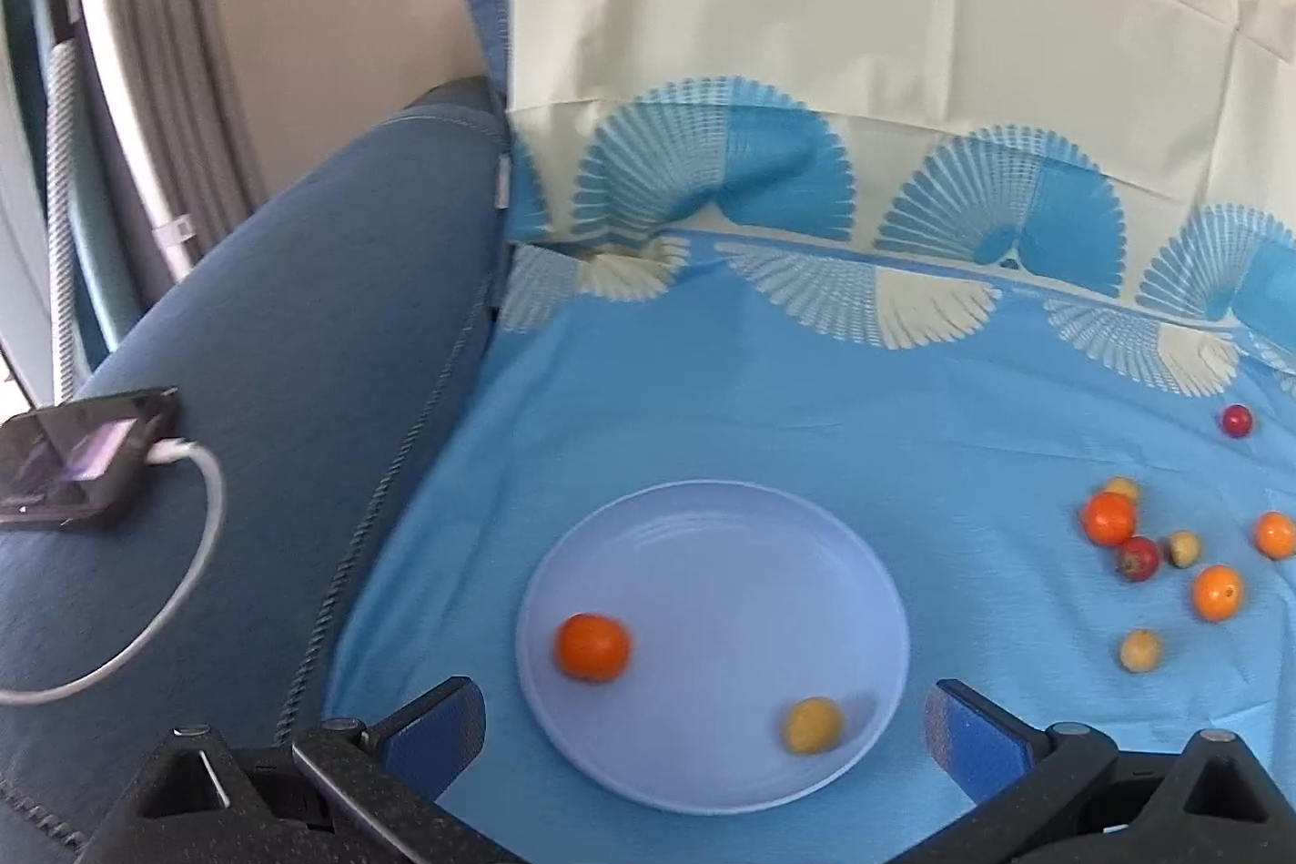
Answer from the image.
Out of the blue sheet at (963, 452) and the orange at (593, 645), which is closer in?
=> I'd say the orange.
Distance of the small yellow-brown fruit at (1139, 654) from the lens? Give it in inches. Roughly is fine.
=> Roughly 13 in.
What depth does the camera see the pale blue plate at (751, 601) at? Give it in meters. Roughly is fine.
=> I'd say 0.36 m.
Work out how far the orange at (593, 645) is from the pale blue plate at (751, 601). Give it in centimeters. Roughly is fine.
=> Roughly 9 cm in a straight line.
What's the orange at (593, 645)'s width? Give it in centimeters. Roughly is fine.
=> I'd put it at 4 cm.
